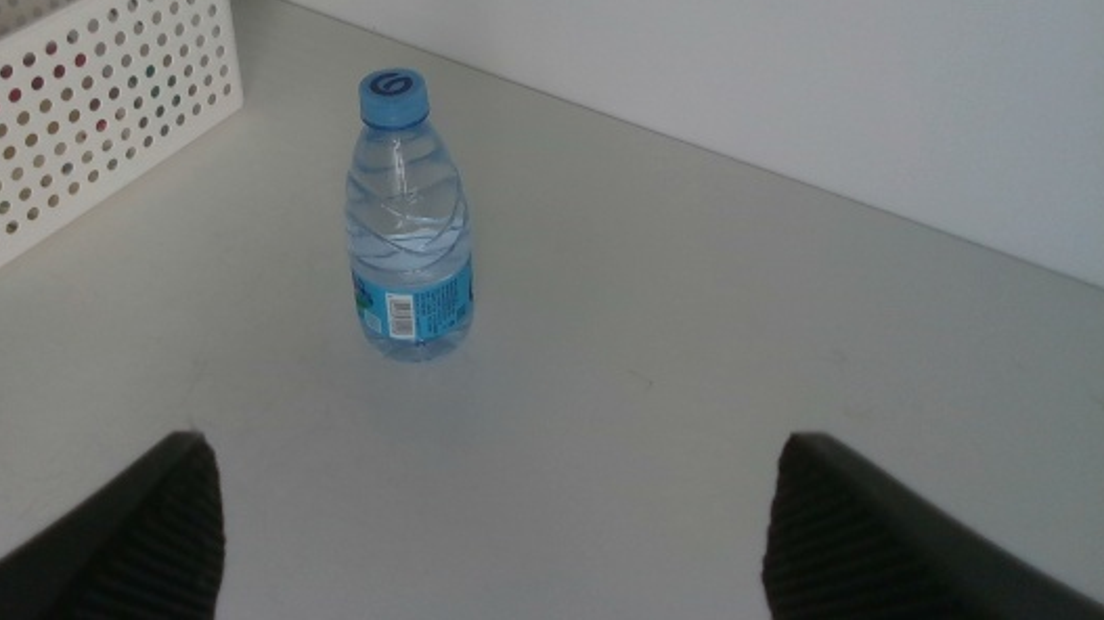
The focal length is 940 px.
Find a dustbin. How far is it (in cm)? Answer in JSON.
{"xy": [11, 76], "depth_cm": 53.9}
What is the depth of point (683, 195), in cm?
63.2
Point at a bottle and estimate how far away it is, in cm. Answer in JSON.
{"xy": [409, 229], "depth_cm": 46.0}
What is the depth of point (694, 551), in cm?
43.5
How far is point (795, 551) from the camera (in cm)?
11.0
